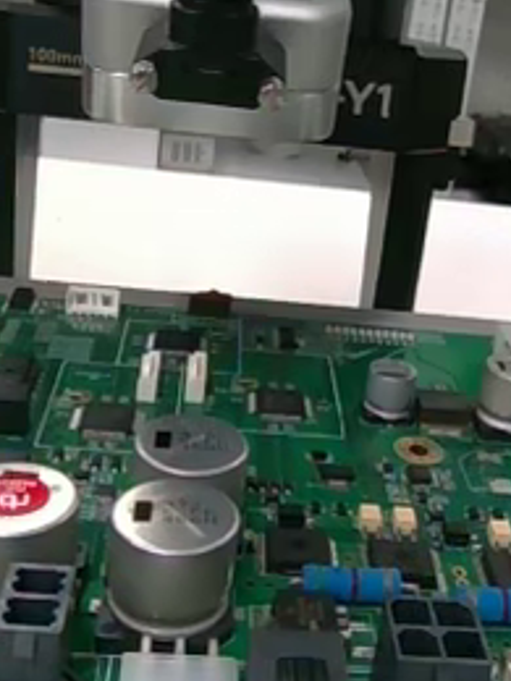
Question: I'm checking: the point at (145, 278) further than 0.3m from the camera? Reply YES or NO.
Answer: YES.

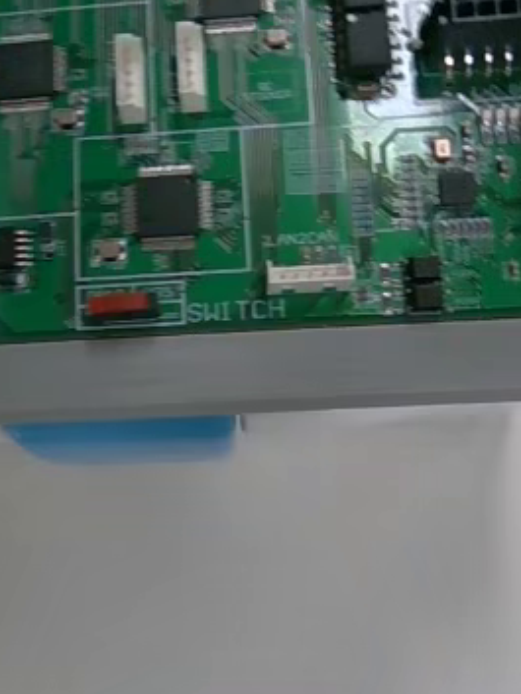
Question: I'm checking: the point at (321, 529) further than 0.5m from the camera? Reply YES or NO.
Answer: NO.

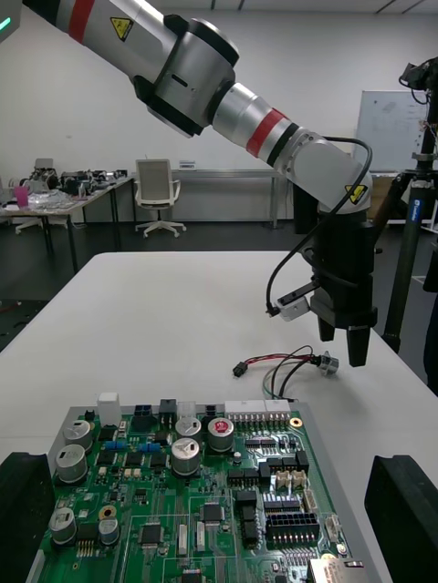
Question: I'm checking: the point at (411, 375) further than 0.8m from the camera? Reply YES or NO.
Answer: NO.

